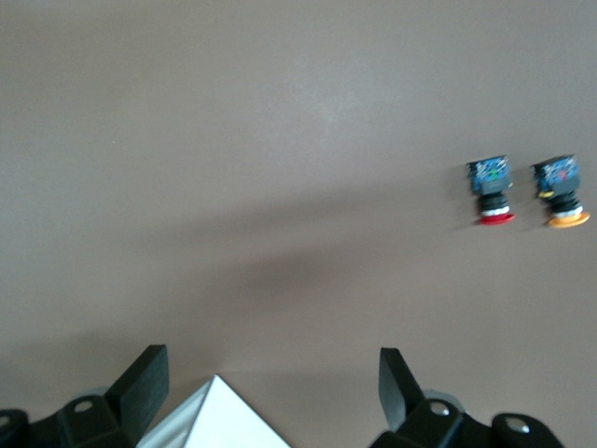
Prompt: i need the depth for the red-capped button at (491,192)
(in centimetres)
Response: About 41.5 cm.

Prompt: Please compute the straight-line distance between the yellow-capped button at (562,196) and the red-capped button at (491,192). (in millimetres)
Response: About 86 mm.

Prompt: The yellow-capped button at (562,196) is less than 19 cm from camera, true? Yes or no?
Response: No.

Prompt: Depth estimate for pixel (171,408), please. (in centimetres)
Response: About 50.9 cm.

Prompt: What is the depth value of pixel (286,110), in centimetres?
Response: About 42.8 cm.

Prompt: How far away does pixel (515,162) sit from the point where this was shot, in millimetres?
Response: About 434 mm.

